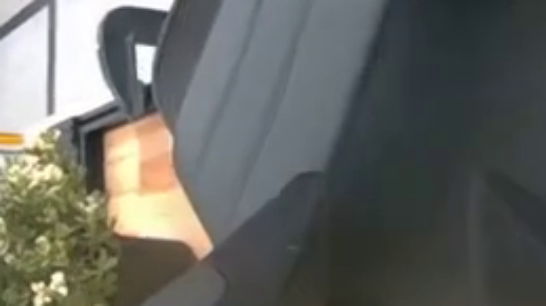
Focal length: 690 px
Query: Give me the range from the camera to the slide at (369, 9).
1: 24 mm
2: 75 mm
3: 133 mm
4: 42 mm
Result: 3
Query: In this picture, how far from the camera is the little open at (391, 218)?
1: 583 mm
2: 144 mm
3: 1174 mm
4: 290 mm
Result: 2
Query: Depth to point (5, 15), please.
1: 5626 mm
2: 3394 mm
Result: 2
